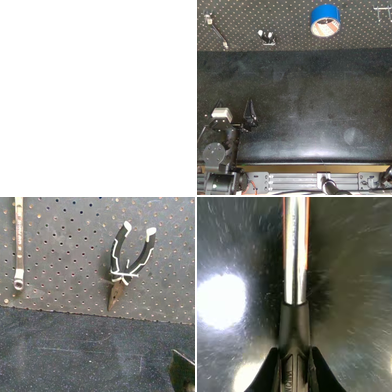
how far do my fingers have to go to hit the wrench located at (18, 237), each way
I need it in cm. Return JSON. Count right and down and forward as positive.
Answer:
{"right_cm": -9.8, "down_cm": -1.4, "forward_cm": 23.8}
